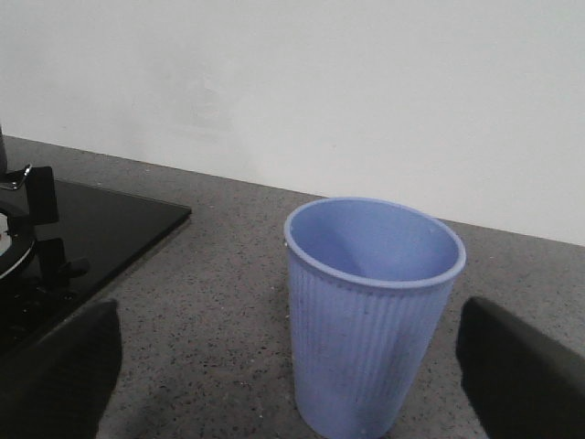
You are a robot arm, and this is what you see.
How far apart are the jaw tips and the pale blue ribbed cup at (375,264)?
1. 13.2 cm 2. 6.4 cm

1

